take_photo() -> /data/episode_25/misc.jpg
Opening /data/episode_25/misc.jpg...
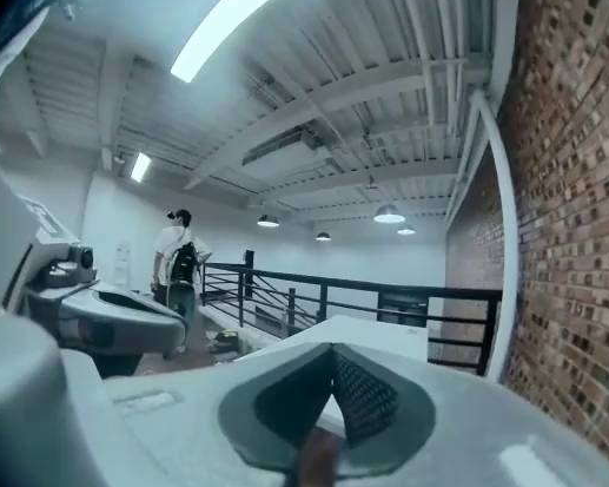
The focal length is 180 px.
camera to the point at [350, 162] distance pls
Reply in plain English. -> The point at [350, 162] sits about 10.6 feet away.
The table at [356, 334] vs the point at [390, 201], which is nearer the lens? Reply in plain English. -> That would be the table at [356, 334].
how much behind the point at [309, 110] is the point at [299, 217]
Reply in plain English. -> 15.4 feet.
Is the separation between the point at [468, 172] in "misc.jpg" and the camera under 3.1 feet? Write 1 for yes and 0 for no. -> 0
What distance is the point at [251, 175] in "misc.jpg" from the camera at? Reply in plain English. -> It's 11.1 feet away.
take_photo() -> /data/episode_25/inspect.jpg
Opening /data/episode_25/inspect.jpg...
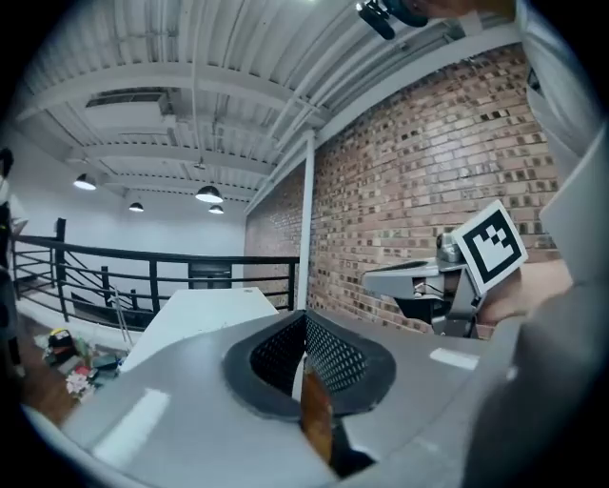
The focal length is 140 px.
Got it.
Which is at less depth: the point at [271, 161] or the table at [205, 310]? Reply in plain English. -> Pretty sure it's the table at [205, 310].
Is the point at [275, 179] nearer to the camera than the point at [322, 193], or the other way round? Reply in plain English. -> Pretty sure it's the point at [322, 193].
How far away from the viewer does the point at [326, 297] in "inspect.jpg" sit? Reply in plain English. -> 4.6 feet, roughly.
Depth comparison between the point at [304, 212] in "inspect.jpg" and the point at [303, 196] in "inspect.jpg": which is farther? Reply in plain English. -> The point at [303, 196] in "inspect.jpg" is deeper.
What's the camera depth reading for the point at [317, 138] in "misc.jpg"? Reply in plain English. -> 8.2 feet, roughly.
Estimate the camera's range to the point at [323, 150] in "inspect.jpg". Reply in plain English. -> Depth: 5.3 feet.
